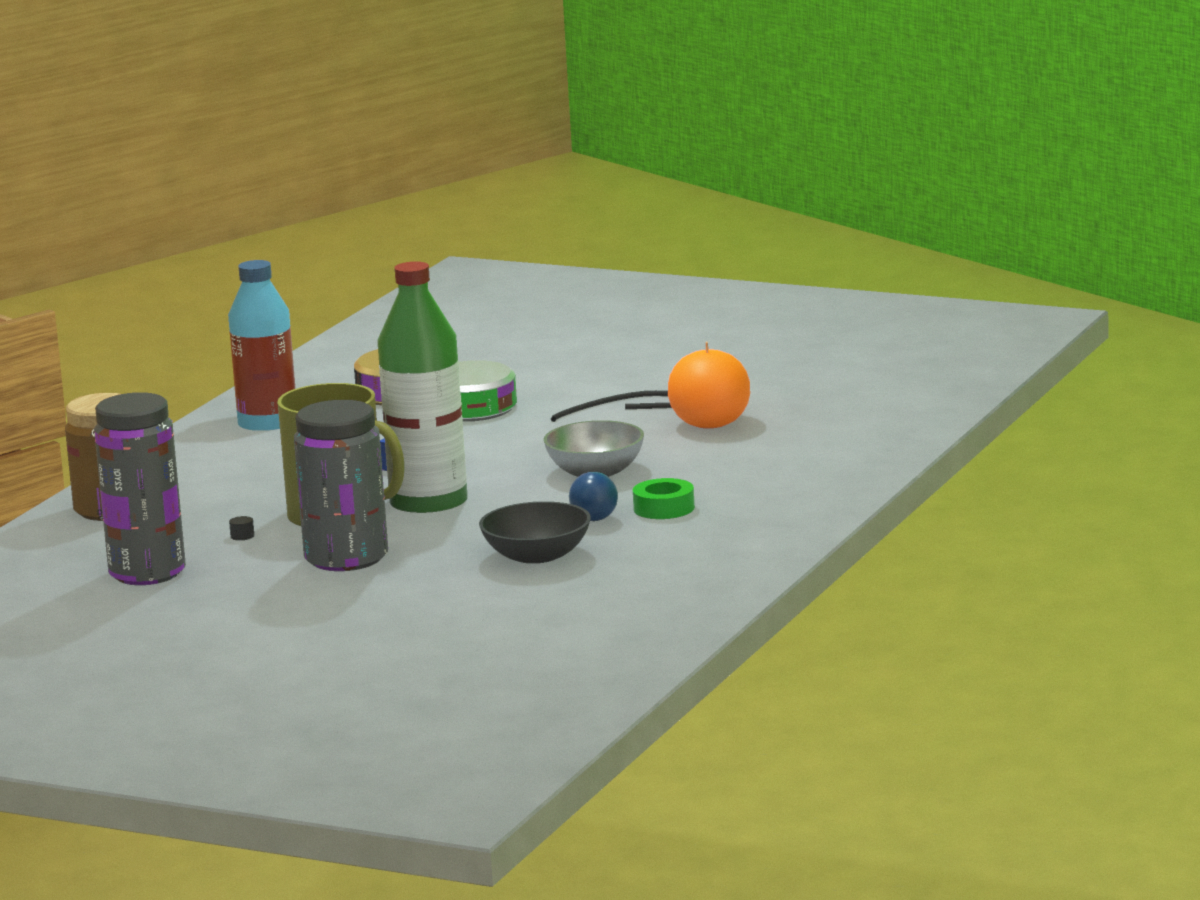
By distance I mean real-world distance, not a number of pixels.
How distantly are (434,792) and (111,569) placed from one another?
561 mm

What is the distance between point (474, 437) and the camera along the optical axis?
3.940 meters

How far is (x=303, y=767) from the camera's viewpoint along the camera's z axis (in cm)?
322.9

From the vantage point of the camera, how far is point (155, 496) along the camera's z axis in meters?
3.593

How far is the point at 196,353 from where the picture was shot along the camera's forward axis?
22.897 ft

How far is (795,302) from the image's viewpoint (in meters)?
4.282

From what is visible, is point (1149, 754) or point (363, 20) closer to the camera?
point (1149, 754)

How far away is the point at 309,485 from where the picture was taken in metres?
3.604

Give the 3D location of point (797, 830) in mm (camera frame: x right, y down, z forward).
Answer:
(234, 450, 5061)

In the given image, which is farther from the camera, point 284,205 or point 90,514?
point 284,205

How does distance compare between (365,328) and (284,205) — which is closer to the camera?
(365,328)

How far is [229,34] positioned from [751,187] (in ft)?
3.175

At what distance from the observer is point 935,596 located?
5758 mm

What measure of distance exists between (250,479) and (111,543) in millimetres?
273

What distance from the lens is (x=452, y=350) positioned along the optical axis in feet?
12.221

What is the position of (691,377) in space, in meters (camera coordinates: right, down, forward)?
(0.083, -0.066, 3.892)

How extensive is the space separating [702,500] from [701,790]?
4.894ft
